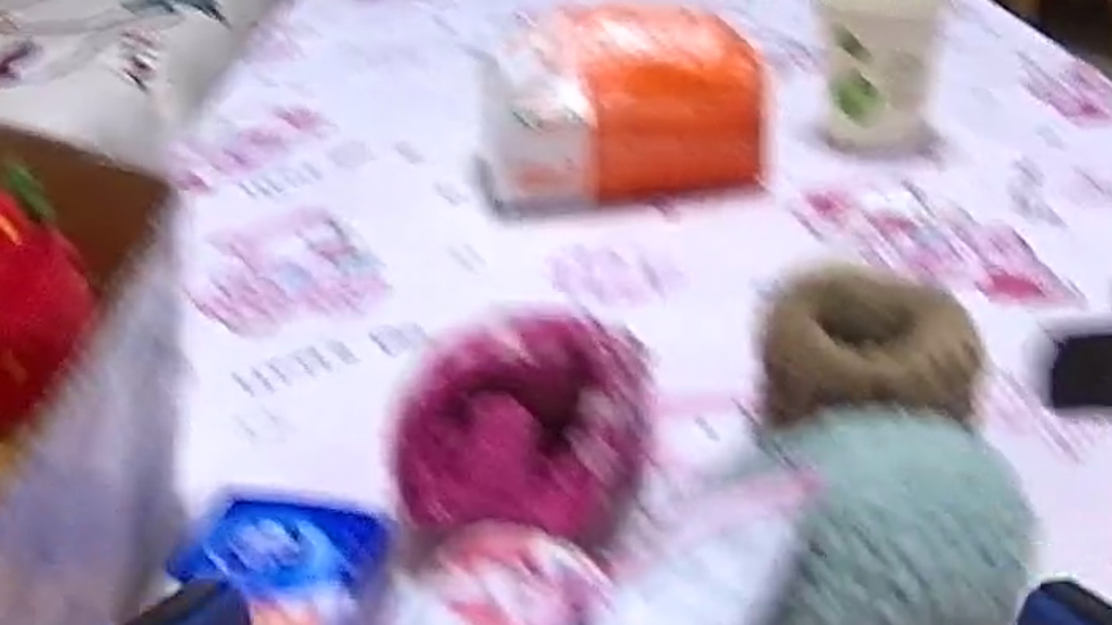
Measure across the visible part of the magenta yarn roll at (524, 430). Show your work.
Physical size ≈ 6.9 cm
Edges: (391, 428), (651, 433)
Apparent size = √((651 - 391)² + (433 - 428)²) = 260 px
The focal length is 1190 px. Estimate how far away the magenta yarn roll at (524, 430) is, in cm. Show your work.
Distance = focal length × physical size / apparent size = 1190 × 6.9 / 260 = 31.6 cm
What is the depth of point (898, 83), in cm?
56.1
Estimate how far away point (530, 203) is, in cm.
51.4
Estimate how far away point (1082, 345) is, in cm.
16.5
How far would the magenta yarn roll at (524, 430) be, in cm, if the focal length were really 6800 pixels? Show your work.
Distance = focal length × physical size / apparent size = 6800 × 6.9 / 260 = 180.5 cm
